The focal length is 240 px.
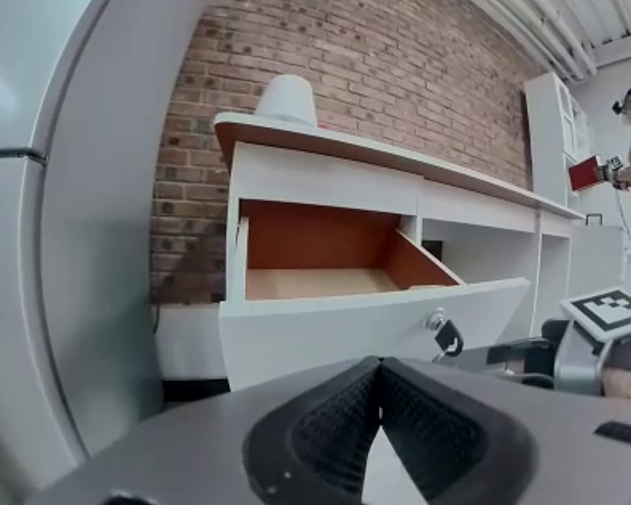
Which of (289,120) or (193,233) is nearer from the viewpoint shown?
(289,120)

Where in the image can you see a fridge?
(18, 156)

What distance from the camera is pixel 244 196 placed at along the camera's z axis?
0.329 meters

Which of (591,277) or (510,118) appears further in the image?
(510,118)

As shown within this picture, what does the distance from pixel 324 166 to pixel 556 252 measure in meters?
0.991

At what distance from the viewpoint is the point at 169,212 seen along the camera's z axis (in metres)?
0.781

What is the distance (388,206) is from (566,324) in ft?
1.030

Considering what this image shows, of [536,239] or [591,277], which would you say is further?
[591,277]

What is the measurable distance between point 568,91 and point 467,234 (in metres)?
1.729

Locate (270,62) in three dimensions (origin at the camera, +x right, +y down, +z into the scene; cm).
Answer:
(-20.9, -73.3, 80.3)

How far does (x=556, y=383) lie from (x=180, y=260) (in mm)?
932

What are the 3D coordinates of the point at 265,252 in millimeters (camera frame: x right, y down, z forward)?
(-88, 0, 427)

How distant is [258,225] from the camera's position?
15.78 inches

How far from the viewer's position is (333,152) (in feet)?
1.106

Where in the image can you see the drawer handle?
(448, 335)

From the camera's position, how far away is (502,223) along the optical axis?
0.499 metres

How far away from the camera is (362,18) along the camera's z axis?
2.838 feet

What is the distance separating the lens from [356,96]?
902 millimetres

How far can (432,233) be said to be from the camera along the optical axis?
0.914 m
